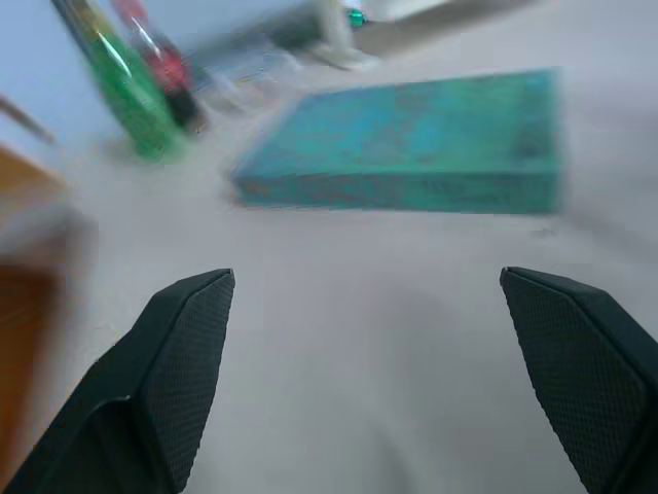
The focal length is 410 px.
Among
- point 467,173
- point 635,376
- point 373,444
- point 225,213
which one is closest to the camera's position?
point 635,376

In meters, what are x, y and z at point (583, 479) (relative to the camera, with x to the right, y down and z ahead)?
(0.045, 0.040, 0.070)

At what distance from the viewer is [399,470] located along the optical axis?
152 millimetres

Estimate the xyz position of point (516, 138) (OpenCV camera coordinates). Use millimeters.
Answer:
(126, -75, 272)

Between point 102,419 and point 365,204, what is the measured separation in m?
0.261

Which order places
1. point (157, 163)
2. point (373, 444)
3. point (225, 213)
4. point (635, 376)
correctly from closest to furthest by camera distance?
point (635, 376), point (373, 444), point (225, 213), point (157, 163)

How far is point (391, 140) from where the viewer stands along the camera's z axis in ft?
1.043

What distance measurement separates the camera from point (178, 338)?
0.069 m

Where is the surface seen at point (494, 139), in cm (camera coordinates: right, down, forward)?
(11.4, -7.6, 27.8)

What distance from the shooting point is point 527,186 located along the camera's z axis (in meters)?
0.245

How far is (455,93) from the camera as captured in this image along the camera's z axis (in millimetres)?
355

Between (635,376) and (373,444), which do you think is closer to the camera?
(635,376)

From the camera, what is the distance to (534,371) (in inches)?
3.50

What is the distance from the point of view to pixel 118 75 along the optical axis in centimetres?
42.4

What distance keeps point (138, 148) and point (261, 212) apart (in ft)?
0.866

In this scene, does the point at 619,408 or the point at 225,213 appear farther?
the point at 225,213

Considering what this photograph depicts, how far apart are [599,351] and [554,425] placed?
0.023 m

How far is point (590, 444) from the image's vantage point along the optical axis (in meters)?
0.069

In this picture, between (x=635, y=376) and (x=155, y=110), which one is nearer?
(x=635, y=376)

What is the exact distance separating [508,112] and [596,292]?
0.267m

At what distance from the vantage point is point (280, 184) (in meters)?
0.330

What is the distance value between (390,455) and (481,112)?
263 mm

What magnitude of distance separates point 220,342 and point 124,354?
0.031m
